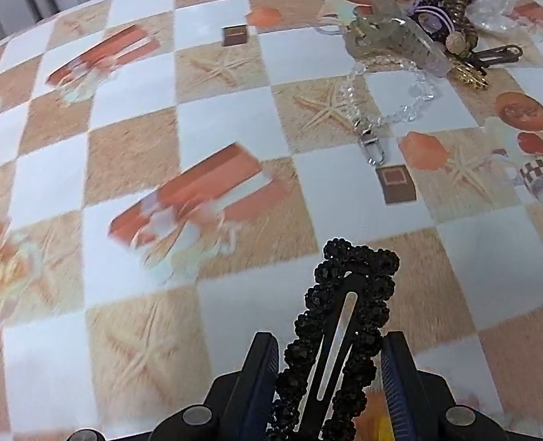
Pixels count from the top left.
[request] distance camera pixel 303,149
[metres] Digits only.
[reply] 0.228
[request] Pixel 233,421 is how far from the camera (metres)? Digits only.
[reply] 0.078
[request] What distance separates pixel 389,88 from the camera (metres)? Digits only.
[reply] 0.250
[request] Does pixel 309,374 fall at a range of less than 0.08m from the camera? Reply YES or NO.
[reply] NO
